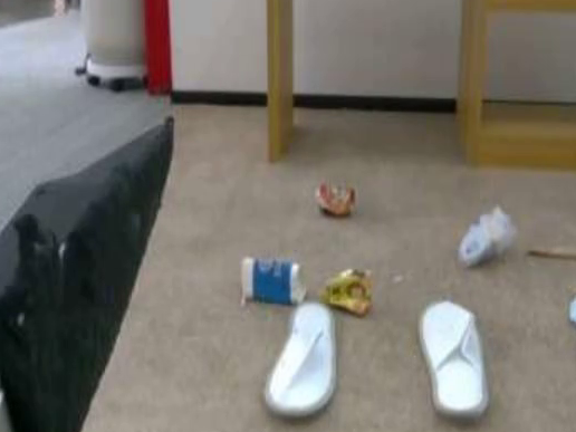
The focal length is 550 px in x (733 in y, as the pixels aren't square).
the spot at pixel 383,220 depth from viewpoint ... 4.5 feet
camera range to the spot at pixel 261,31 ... 7.3 feet
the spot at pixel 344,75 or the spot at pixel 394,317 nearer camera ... the spot at pixel 394,317
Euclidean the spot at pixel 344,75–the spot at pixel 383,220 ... 3.2 feet
